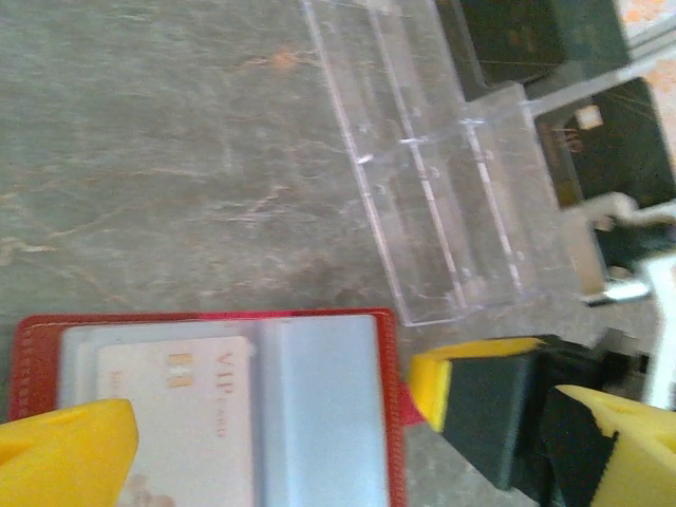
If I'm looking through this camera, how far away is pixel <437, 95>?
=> 26.0 cm
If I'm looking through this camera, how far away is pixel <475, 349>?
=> 20.5 cm
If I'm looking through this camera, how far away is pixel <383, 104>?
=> 26.1 cm
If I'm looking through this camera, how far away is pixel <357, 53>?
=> 25.5 cm
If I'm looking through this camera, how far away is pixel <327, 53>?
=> 23.9 cm
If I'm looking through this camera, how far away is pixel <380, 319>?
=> 21.9 cm
